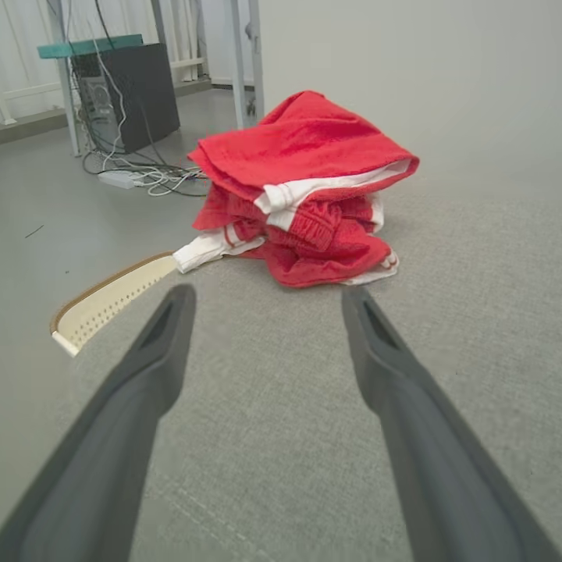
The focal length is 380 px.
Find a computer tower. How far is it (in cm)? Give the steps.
Position in the image: (136, 65)
Edge pixels: (83, 107), (173, 91)
Apparent size = √((173 − 83)² + (107 − 91)²) = 91 px
Real size ≈ 40.9 cm
Depth = focal length × real size / apparent size = 380 × 40.9 / 91 = 170.8 cm
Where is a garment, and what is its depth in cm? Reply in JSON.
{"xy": [300, 170], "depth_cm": 28.6}
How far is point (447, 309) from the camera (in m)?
0.26
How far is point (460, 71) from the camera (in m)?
0.68
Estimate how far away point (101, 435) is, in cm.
6.3
